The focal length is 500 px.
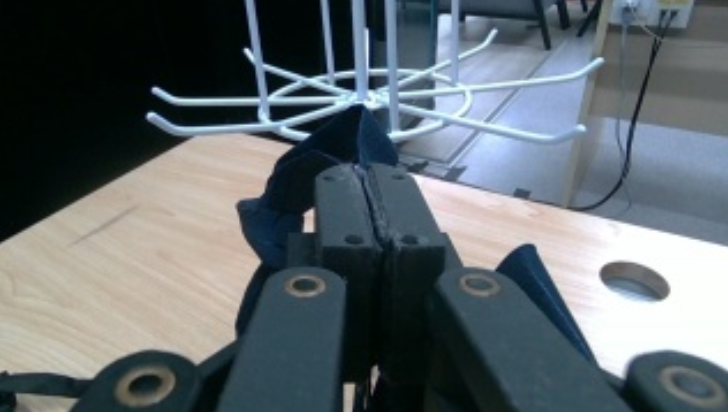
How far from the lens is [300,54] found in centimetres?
143.7

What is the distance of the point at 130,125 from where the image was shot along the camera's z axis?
1325 mm

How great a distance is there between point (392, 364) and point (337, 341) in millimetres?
28

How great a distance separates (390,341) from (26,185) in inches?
51.43

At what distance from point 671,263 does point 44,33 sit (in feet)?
4.04

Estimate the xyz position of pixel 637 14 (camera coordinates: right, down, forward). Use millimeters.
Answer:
(681, -481, 1287)

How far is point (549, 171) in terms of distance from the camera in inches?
73.93

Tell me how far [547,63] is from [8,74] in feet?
8.68

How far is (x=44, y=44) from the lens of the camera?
3.477 feet

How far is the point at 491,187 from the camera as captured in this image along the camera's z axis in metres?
1.80

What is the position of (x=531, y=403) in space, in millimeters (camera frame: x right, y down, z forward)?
(17, 20, 53)

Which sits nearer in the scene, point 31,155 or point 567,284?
point 567,284

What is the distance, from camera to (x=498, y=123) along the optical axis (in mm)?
2244

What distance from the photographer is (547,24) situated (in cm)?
352.2

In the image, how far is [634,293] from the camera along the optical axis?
42.4 centimetres

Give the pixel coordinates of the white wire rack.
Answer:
[365,102]

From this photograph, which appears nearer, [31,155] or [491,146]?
[31,155]

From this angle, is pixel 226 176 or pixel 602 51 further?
pixel 602 51
